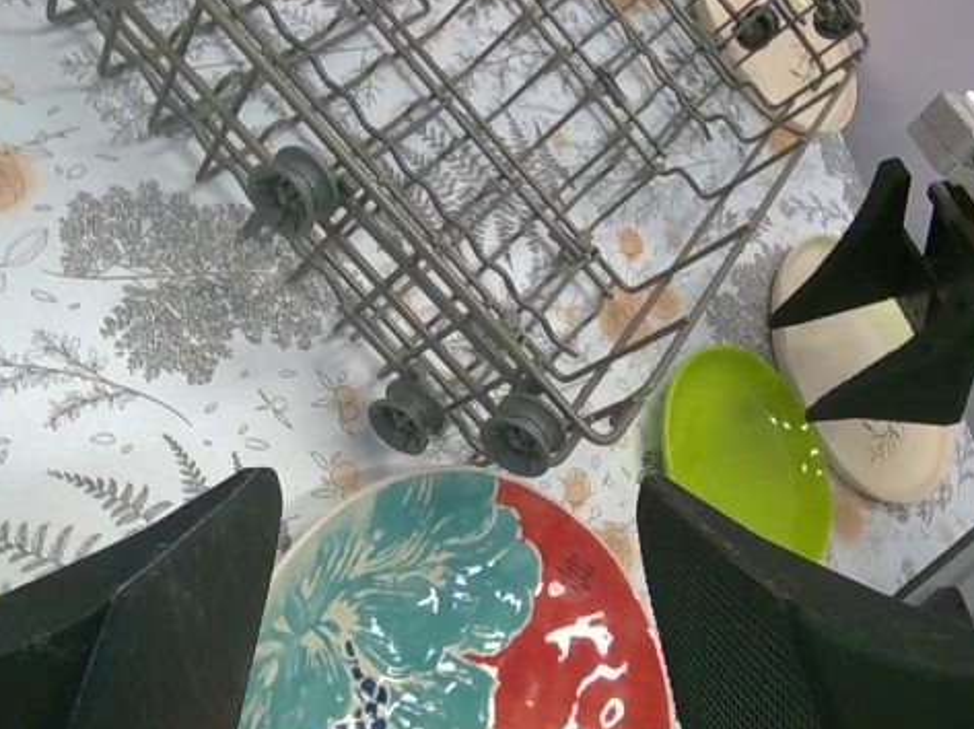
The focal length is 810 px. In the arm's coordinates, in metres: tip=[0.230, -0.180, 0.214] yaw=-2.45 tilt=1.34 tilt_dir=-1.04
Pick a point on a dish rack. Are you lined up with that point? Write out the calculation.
Dish rack: pixel (468, 95)
Where the gripper would land if lowered straight down: (165, 617)
Offset right in the picture ≈ 0.122 m
Offset up in the picture ≈ 0.301 m
Picture right, in the arm's axes = (cos(yaw), sin(yaw)) = (cos(-2.45), sin(-2.45)) = (-0.770, -0.638)
Picture up, in the arm's axes = (-sin(yaw), cos(yaw)) = (0.638, -0.770)
Move = offset right × picture right + offset up × picture up = 0.122 × (-0.770, -0.638) + 0.301 × (0.638, -0.770) = (0.098, -0.310) m
Target = tip + move = (0.230, -0.180) + (0.098, -0.310) = (0.328, -0.490) m
Distance to move = √(0.098² + (-0.310)²) = 0.325 m
Lined up (within 0.02 m)? 0.325 ≥ 0.02, so no
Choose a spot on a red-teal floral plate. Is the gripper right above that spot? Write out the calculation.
Red-teal floral plate: pixel (460, 709)
Where the gripper would land if lowered straight down: (165, 617)
Offset right in the picture ≈ 0.123 m
Offset up in the picture ≈ -0.028 m
Picture right, in the arm's axes = (cos(yaw), sin(yaw)) = (cos(-2.45), sin(-2.45)) = (-0.770, -0.638)
Picture up, in the arm's axes = (-sin(yaw), cos(yaw)) = (0.638, -0.770)
Move = offset right × picture right + offset up × picture up = 0.123 × (-0.770, -0.638) + (-0.028) × (0.638, -0.770) = (-0.113, -0.057) m
Target = tip + move = (0.230, -0.180) + (-0.113, -0.057) = (0.117, -0.237) m
Distance to move = √((-0.113)² + (-0.057)²) = 0.127 m
Lined up (within 0.02 m)? 0.127 ≥ 0.02, so no
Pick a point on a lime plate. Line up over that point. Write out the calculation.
Lime plate: pixel (744, 447)
Where the gripper would land if lowered straight down: (165, 617)
Offset right in the picture ≈ 0.336 m
Offset up in the picture ≈ 0.131 m
Picture right, in the arm's axes = (cos(yaw), sin(yaw)) = (cos(-2.45), sin(-2.45)) = (-0.770, -0.638)
Picture up, in the arm's axes = (-sin(yaw), cos(yaw)) = (0.638, -0.770)
Move = offset right × picture right + offset up × picture up = 0.336 × (-0.770, -0.638) + 0.131 × (0.638, -0.770) = (-0.175, -0.315) m
Target = tip + move = (0.230, -0.180) + (-0.175, -0.315) = (0.055, -0.495) m
Distance to move = √((-0.175)² + (-0.315)²) = 0.360 m
Lined up to begin with (within 0.02 m)? 0.360 ≥ 0.02, so no
